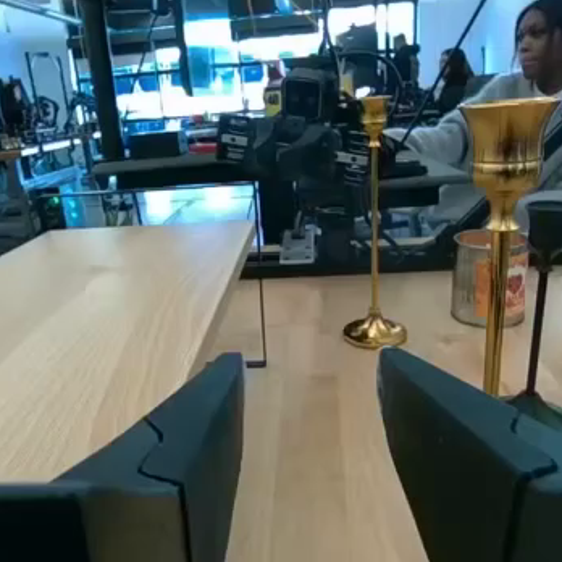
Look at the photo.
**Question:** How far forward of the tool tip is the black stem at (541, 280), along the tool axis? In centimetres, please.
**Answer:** 23.2 centimetres

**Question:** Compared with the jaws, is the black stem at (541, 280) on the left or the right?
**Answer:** right

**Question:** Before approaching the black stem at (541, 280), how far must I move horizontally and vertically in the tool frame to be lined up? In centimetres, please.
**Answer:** right 18.0 centimetres and down 6.6 centimetres

